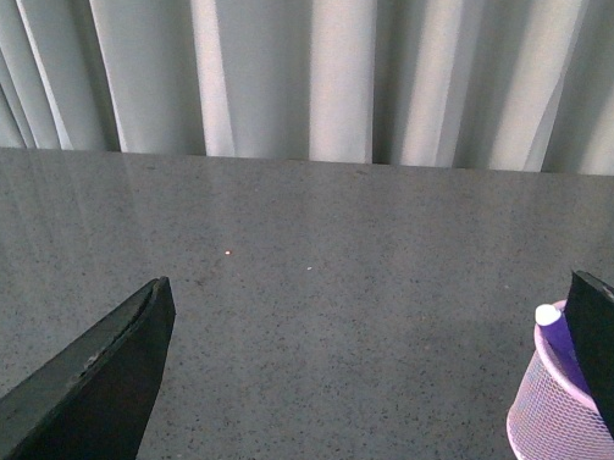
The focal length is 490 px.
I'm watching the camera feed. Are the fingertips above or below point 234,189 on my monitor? Below
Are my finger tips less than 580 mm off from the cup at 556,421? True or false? True
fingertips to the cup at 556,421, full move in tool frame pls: 130 mm to the right, then 188 mm down, then 99 mm forward
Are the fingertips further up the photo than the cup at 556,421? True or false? True
